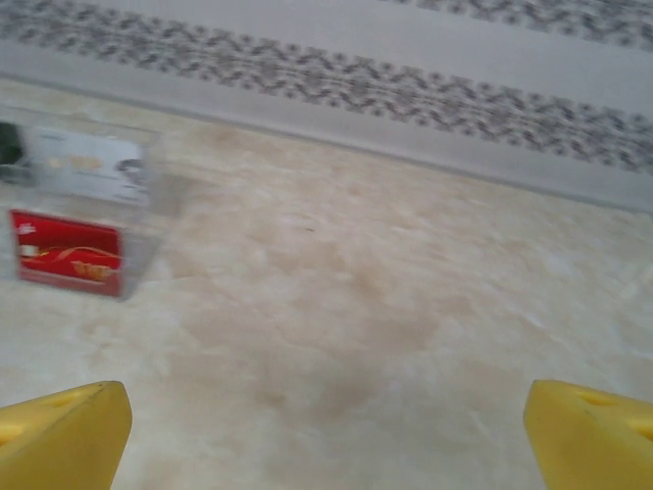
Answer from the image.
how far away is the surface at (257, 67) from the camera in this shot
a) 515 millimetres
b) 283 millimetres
a)

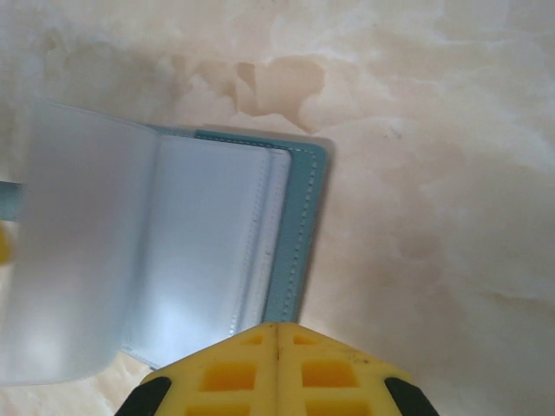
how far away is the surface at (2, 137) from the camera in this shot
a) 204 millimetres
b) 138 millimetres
a)

